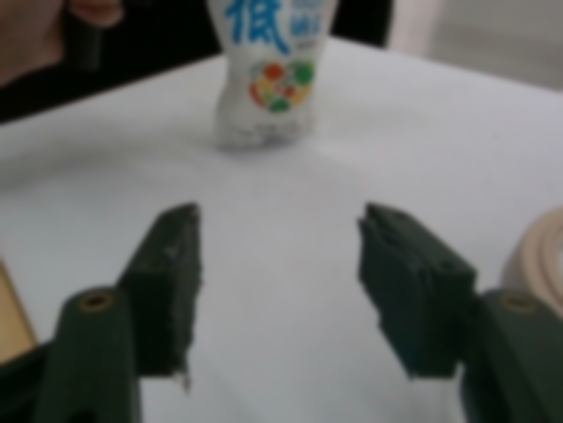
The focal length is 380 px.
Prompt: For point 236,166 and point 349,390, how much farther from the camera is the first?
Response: ~13.7 cm.

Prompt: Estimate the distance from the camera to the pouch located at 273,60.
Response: ~27.6 cm.

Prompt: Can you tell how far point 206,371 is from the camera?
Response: ~18.5 cm.

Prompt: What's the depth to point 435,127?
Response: ~36.3 cm.

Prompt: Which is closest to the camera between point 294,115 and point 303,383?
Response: Point 303,383.

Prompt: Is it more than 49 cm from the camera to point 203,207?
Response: No.

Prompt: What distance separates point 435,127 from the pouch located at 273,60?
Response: ~17.3 cm.

